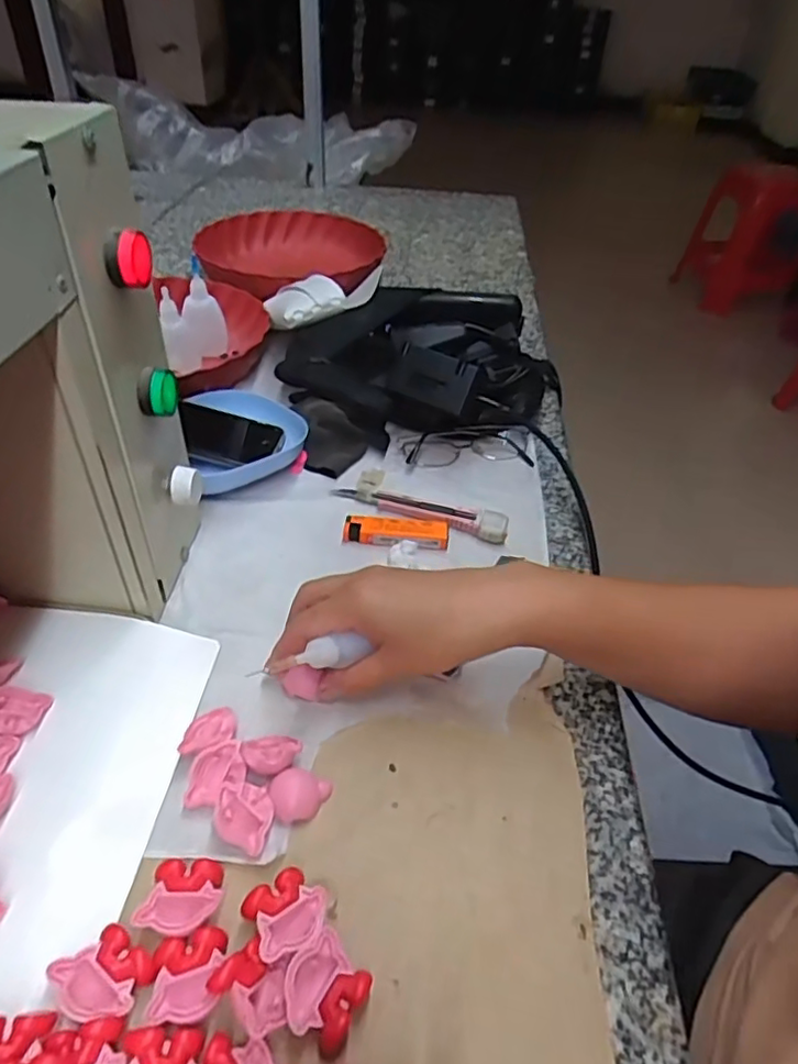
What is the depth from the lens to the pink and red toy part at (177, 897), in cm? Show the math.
Edges: (138, 906), (219, 906)
Actual size parallel to the image plane ≈ 3.8 cm
Size in the image = 219 − 138 = 81 px
Focal length ≈ 660 px
Depth = focal length × actual size / size in the image = 660 × 3.8 / 81 = 31.0 cm
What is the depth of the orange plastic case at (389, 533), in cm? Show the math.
Edges: (343, 528), (449, 536)
Actual size parallel to the image plane ≈ 8.3 cm
Size in the image = √((449 − 343)² + (536 − 528)²) = 106 px
Depth = focal length × actual size / size in the image = 660 × 8.3 / 106 = 51.7 cm
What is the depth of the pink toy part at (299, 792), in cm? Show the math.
Edges: (268, 792), (331, 792)
Actual size parallel to the image plane ≈ 3.4 cm
Size in the image = 331 − 268 = 63 px
Depth = focal length × actual size / size in the image = 660 × 3.4 / 63 = 35.6 cm
